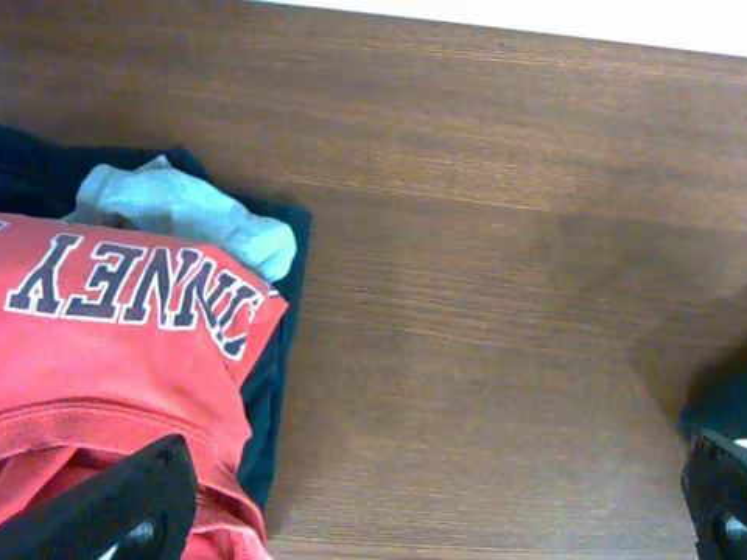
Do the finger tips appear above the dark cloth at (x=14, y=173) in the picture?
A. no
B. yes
A
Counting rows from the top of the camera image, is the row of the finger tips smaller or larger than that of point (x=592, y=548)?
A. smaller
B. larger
A
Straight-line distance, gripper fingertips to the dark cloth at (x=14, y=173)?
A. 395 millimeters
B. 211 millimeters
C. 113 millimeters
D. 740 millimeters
A
